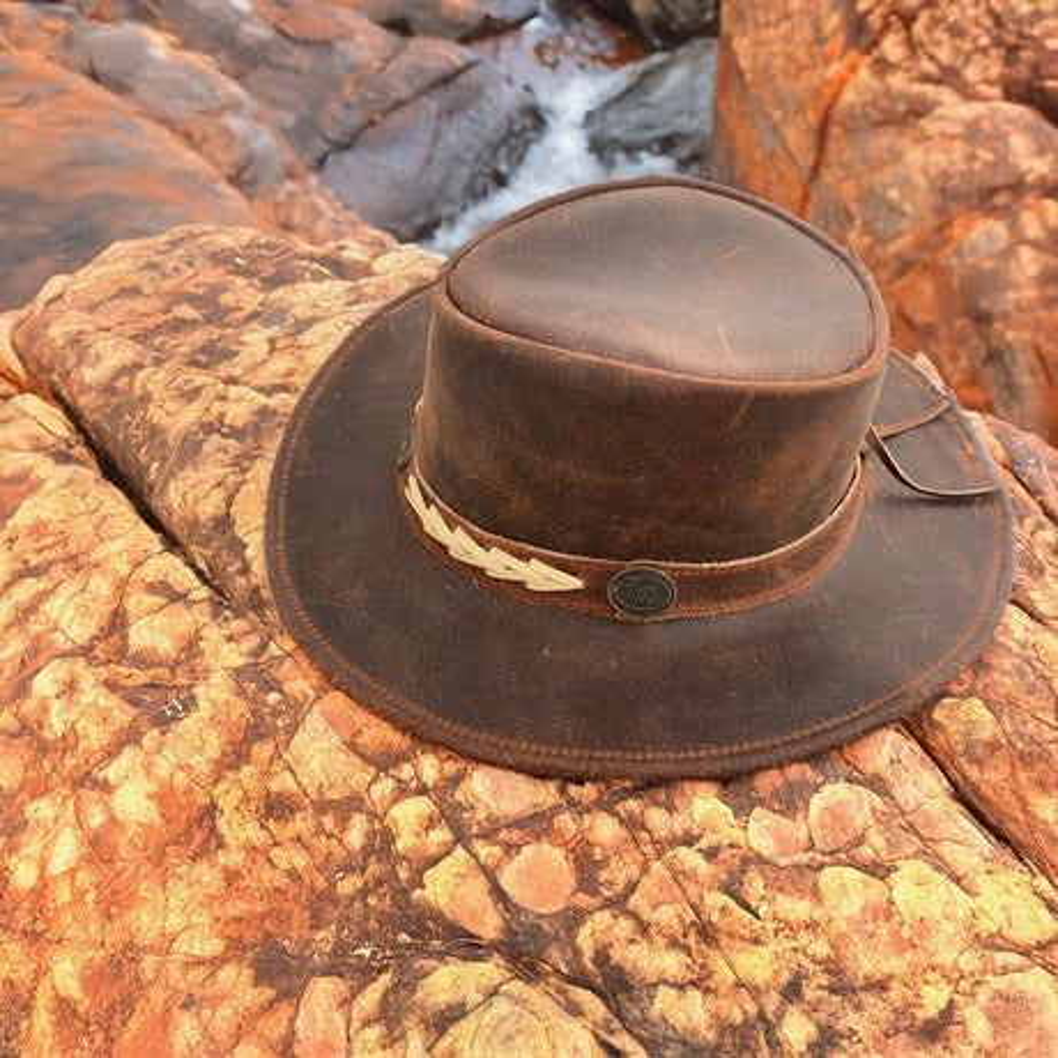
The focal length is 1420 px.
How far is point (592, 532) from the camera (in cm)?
61.6
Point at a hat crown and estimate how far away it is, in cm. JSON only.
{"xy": [652, 373], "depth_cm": 57.6}
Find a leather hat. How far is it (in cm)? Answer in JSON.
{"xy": [640, 495], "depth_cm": 60.2}
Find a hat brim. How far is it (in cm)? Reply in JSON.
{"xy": [599, 661], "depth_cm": 63.3}
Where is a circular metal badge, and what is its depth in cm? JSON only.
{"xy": [642, 592], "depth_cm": 62.2}
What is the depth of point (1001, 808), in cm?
65.0
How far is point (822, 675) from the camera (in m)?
0.64
